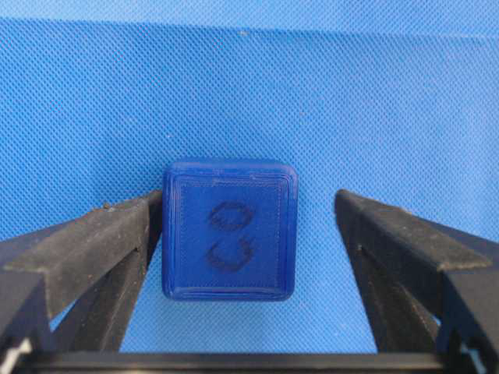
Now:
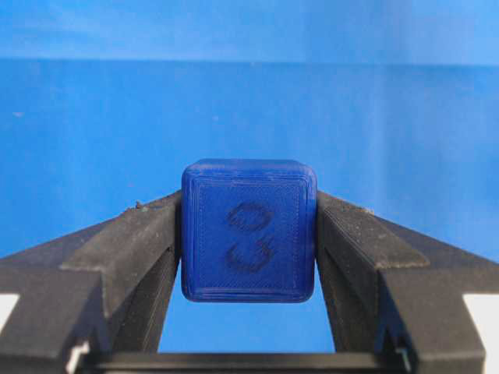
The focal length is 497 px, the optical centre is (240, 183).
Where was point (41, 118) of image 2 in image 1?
out of view
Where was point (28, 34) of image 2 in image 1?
out of view
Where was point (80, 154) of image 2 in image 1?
out of view
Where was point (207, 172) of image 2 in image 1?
moved
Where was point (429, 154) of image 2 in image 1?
out of view
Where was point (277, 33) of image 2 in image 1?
out of view
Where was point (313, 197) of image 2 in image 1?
moved
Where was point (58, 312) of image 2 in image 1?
on the gripper
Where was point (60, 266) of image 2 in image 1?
on the gripper
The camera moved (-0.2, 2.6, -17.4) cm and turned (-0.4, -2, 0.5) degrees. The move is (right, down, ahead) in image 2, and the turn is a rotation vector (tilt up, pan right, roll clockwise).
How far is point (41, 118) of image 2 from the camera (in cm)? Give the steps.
Match in image 1: out of view, so can't triangulate
Estimated depth: about 34.2 cm
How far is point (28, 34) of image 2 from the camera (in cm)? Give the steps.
Match in image 1: out of view, so can't triangulate
Estimated depth: about 33.4 cm
